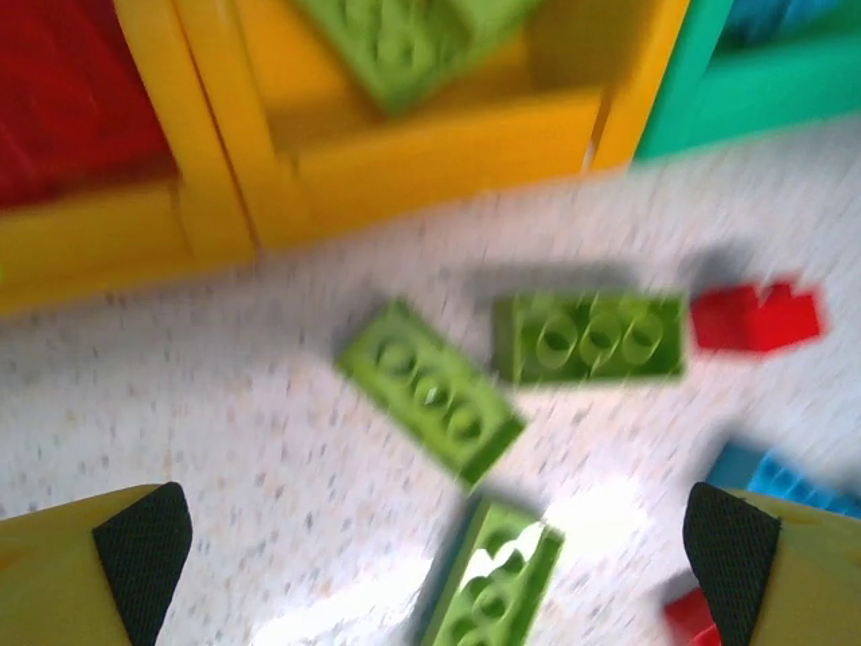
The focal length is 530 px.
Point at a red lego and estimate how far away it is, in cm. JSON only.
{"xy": [751, 319], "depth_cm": 17.9}
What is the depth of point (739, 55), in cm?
16.6
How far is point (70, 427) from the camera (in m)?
0.16
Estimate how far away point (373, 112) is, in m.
0.18
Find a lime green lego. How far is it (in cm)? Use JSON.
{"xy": [398, 360], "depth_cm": 17.3}
